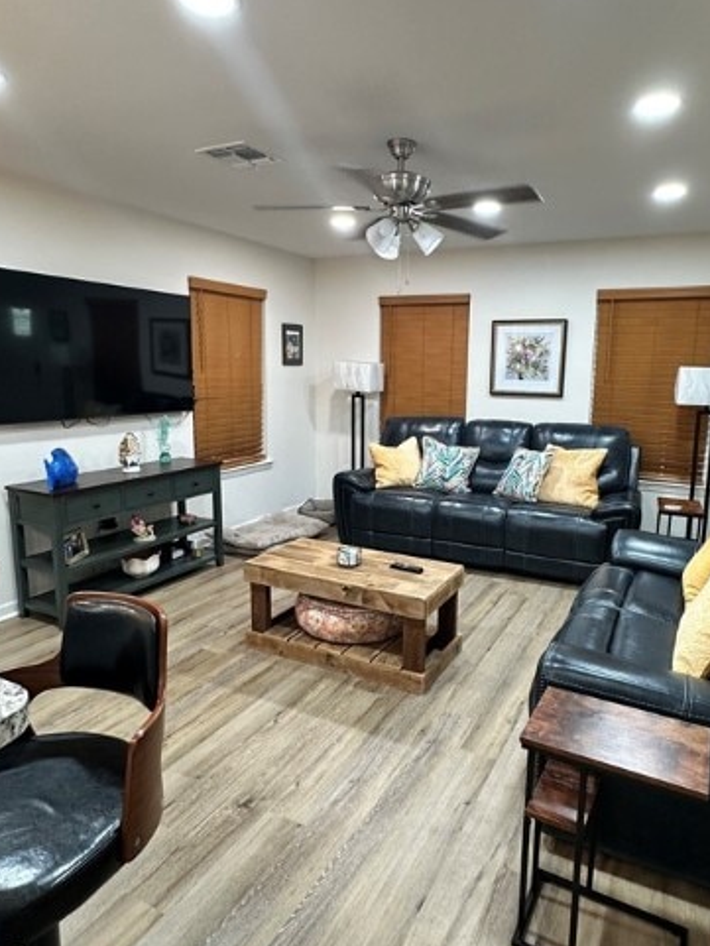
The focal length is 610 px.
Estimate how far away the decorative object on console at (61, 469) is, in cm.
348.8
